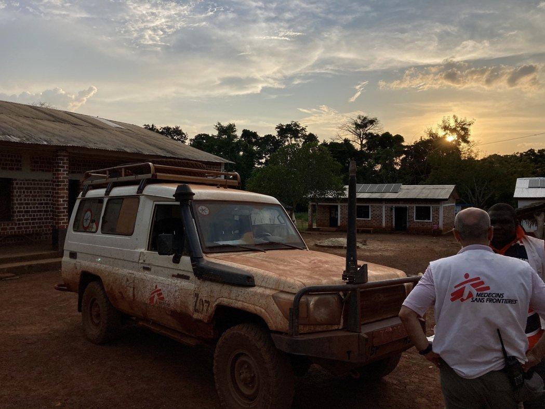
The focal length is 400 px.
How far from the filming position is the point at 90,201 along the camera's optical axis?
5.77m

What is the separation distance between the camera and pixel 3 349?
521 centimetres

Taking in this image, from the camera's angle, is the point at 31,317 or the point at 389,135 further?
the point at 389,135

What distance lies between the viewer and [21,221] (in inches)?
510

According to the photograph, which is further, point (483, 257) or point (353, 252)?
point (353, 252)

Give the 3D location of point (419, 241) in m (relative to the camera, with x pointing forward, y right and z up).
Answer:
(23.31, 8.49, -2.13)

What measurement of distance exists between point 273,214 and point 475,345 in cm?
300

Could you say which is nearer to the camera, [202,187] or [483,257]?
[483,257]

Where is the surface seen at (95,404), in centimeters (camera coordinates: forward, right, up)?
(377, -165, -187)

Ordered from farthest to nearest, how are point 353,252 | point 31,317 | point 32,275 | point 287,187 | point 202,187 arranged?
point 287,187, point 32,275, point 31,317, point 202,187, point 353,252

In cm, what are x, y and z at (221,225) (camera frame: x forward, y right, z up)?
(421, -53, -22)

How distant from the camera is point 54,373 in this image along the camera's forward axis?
4484mm

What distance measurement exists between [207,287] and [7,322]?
4575 mm

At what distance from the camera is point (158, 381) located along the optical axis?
4.25 metres

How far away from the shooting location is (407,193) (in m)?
29.6

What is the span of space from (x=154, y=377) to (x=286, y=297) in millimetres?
2188

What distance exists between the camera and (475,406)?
2072mm

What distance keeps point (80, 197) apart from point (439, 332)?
17.7ft

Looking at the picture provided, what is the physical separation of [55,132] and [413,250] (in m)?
15.3

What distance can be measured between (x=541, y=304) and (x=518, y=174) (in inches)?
1576

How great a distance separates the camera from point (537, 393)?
205 centimetres

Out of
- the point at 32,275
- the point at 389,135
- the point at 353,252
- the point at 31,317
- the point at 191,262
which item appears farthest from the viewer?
the point at 389,135

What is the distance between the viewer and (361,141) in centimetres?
5481
